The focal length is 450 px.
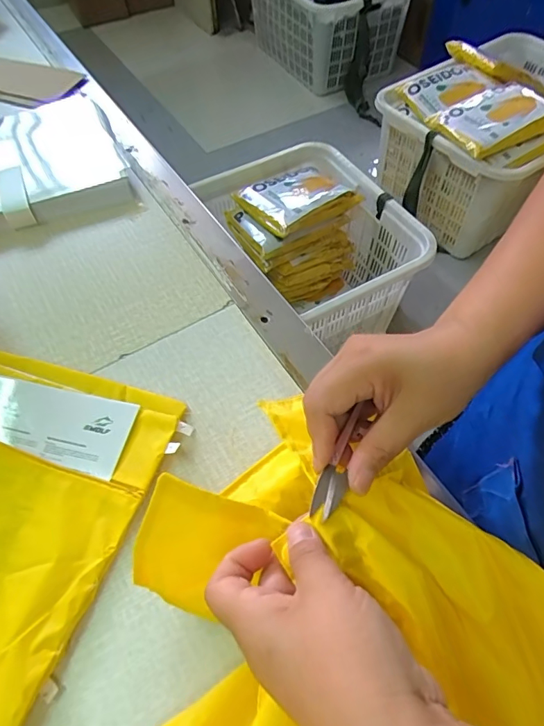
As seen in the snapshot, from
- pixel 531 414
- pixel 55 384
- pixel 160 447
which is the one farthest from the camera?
pixel 55 384

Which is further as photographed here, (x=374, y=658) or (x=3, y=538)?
(x=3, y=538)

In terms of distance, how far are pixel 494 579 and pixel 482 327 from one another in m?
0.149

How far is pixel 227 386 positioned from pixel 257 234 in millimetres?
943

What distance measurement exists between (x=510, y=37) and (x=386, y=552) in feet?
8.543

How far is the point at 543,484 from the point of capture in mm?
314

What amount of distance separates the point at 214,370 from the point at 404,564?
0.853 feet

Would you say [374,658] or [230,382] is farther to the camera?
[230,382]

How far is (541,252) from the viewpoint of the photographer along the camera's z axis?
11.45 inches

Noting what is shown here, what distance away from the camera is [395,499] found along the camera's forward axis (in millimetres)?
295

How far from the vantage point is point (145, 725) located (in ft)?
0.993

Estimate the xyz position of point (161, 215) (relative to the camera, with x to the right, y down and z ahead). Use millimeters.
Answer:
(-141, -187, 576)

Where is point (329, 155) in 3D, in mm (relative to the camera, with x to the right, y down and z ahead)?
(185, -668, 1461)

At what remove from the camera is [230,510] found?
27.1 centimetres

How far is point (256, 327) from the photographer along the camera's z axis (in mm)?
477

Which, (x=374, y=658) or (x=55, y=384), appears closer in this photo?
(x=374, y=658)

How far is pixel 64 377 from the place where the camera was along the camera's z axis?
0.440m

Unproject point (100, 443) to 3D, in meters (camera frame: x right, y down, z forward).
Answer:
(-0.152, 0.071, 0.400)

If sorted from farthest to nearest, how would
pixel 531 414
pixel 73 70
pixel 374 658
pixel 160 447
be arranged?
pixel 73 70
pixel 160 447
pixel 531 414
pixel 374 658

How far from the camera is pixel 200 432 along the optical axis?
1.350 feet

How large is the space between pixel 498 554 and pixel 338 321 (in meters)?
0.988

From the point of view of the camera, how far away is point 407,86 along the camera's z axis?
5.619ft

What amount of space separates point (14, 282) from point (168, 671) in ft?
1.389
